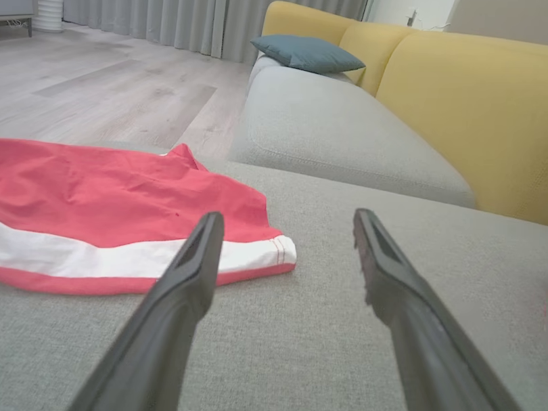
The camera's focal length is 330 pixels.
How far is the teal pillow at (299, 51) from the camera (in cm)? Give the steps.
True span ~ 64.7 cm
Opposite edges: (251, 41), (364, 66)
Span in pixels = sqrt((364 - 251)**2 + (66 - 41)**2) = 116 px
Distance from the camera = focal length * true span / span in pixels = 330 * 64.7 / 116 = 184.1 cm
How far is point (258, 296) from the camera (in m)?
0.26
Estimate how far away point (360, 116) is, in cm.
99.3
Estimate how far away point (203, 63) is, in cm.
310.9
